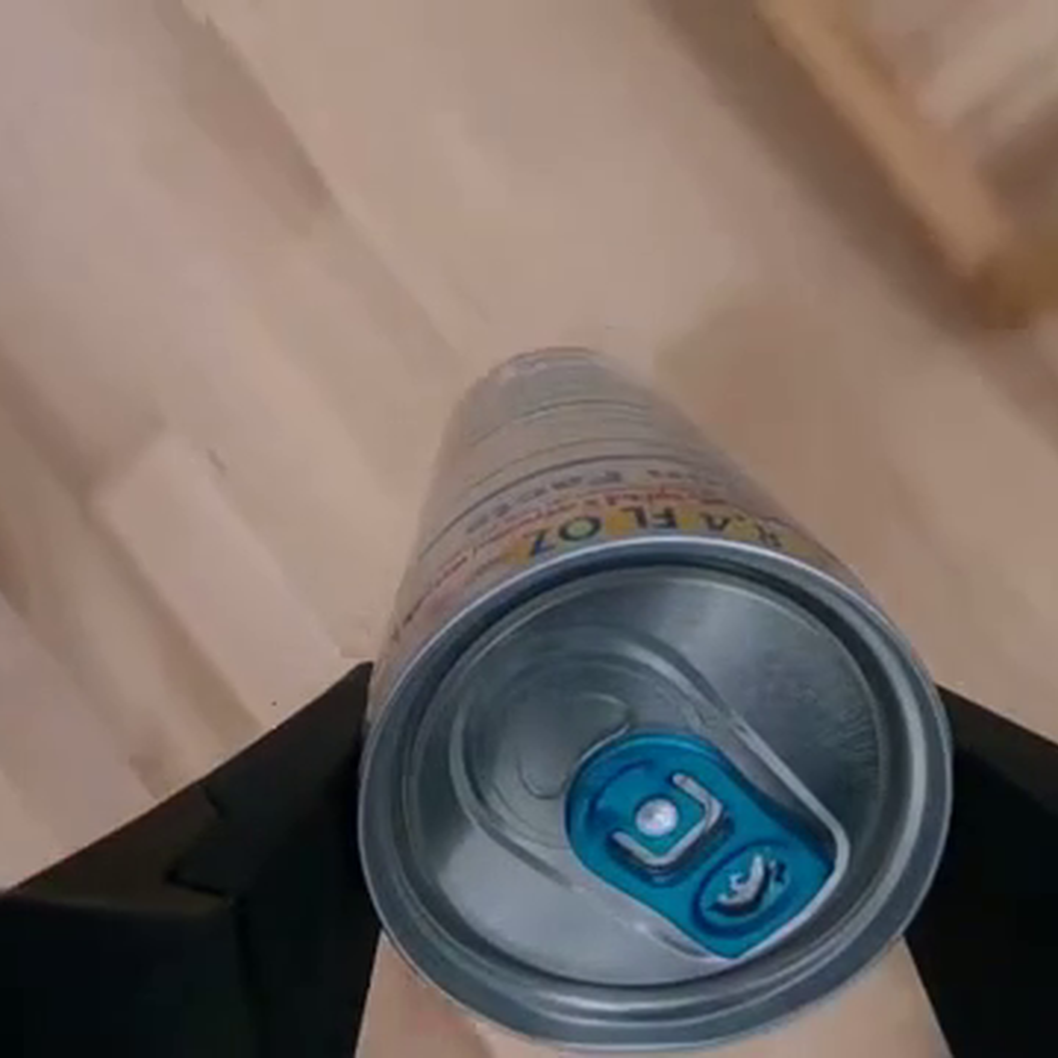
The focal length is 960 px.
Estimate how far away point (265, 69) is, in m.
0.30
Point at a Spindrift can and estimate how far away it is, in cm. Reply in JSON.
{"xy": [653, 818], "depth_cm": 8.1}
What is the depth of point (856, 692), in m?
0.08
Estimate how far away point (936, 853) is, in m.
0.08
